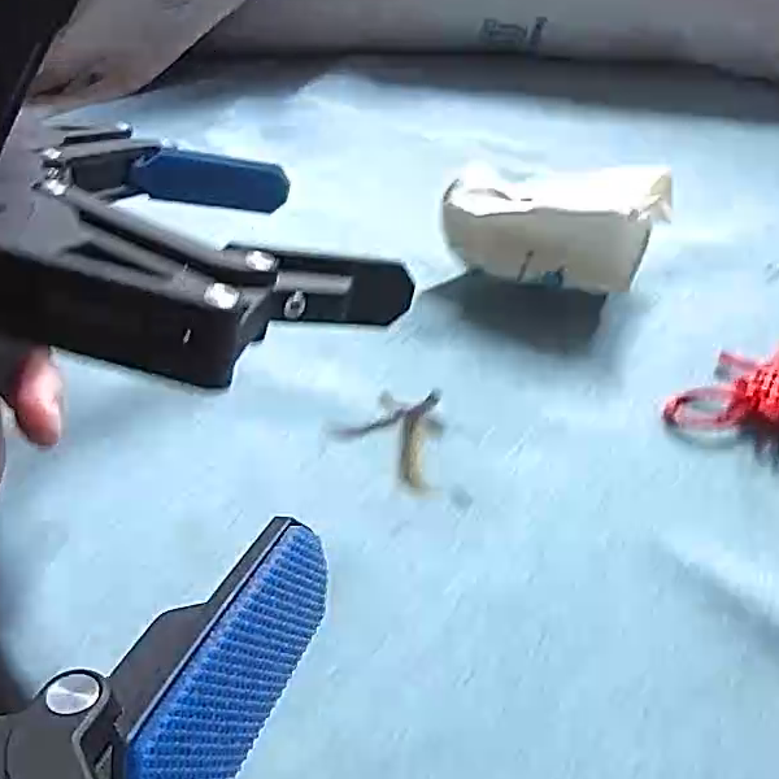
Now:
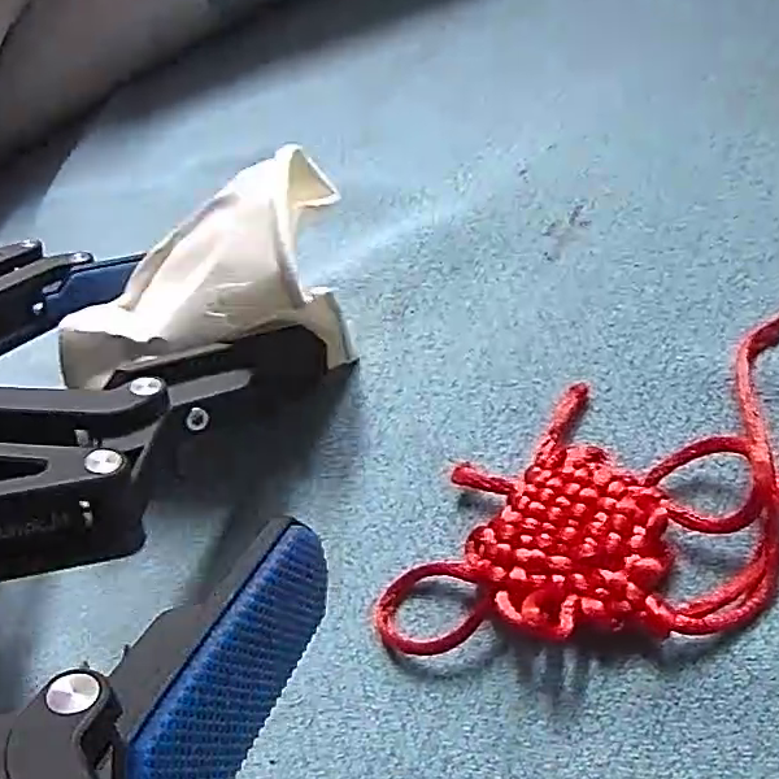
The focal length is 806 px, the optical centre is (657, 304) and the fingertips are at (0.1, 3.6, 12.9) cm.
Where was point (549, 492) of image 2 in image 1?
out of view
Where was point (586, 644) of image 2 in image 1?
out of view
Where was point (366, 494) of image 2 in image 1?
[651, 353]
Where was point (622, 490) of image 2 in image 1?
out of view
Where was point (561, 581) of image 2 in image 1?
out of view
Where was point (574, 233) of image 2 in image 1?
out of view
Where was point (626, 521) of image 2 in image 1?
out of view
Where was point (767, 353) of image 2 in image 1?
out of view
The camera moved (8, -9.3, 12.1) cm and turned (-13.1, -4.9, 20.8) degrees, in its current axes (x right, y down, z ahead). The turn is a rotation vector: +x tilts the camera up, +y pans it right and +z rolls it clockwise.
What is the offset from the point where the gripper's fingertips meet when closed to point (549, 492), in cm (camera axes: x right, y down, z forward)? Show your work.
In image 1: out of view, so can't triangulate
Estimated depth ≈ 14.1 cm
Right of the camera = (x − centre x) × depth ÷ focal length = (549 − 657) × 14.1 ÷ 806 = -1.9 cm
Down from the camera = (y − centre y) × depth ÷ focal length = (492 − 304) × 14.1 ÷ 806 = 3.3 cm
From the fingertips = (right, down, depth) − fingertips = (-1.9, 3.3, 14.1) − (0.1, 3.6, 12.9) = (-2.0, -0.3, 1.2) cm
Is that point where the fingertips would close? maybe
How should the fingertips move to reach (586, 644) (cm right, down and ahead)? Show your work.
In image 1: out of view, so can't triangulate
Estimated depth ≈ 12.8 cm
Right of the camera ≈ -1.2 cm
Down from the camera ≈ 5.8 cm
From the fingertips = (right, down, depth) − fingertips = (-1.2, 5.8, 12.8) − (0.1, 3.6, 12.9) = (-1.3, 2.2, -0.1) cm
Is that point where the fingertips would close? no
